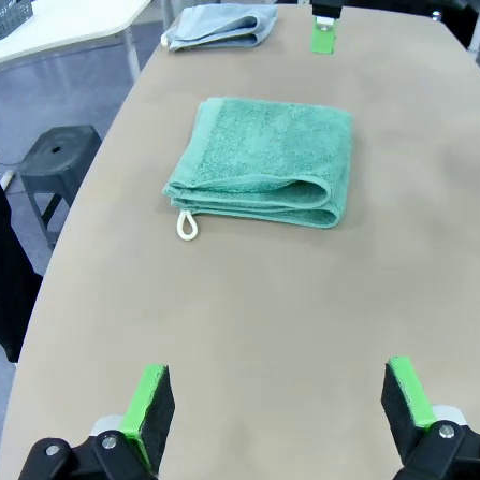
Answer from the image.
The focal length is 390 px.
<question>I'd like to know the width of the green towel.</question>
<answer>17.4 centimetres</answer>
<question>What depth would a depth sensor at the camera report for the stool?</question>
<answer>111.7 centimetres</answer>
